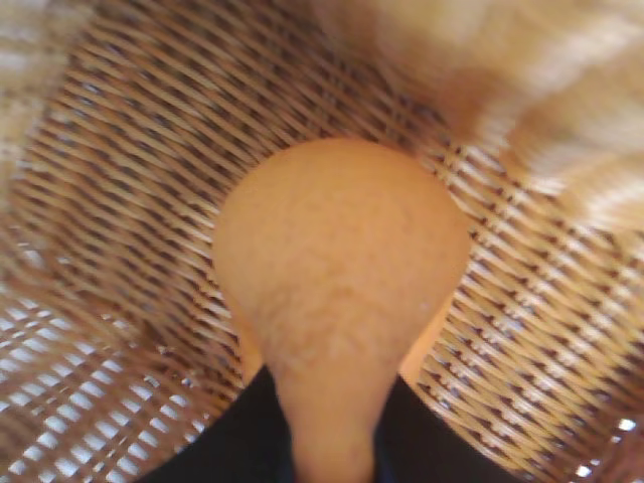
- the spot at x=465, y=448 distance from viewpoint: 72 mm
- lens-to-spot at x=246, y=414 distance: 81 mm
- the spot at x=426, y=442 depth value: 74 mm
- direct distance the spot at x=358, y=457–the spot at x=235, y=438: 20 mm
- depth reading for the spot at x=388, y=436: 76 mm
